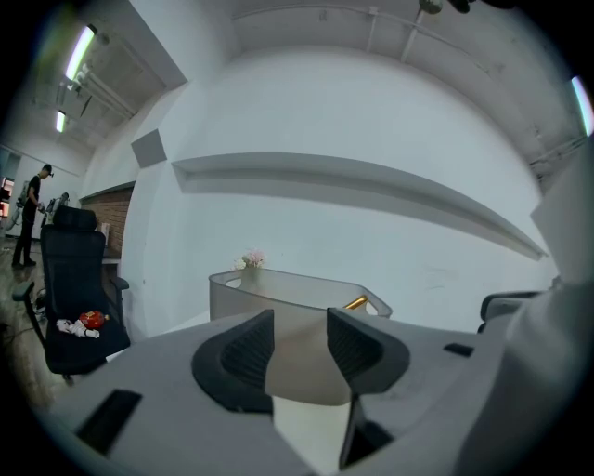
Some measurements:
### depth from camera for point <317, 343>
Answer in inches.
8.4 inches from the camera.

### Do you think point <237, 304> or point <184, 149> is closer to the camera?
The closer one is point <237, 304>.

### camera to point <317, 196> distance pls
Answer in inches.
Estimated at 27.1 inches.

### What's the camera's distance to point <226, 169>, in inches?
Its depth is about 29.5 inches.

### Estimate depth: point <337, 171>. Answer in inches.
The camera is 25.3 inches from point <337, 171>.

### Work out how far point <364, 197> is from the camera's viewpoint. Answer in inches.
The depth is 26.2 inches.

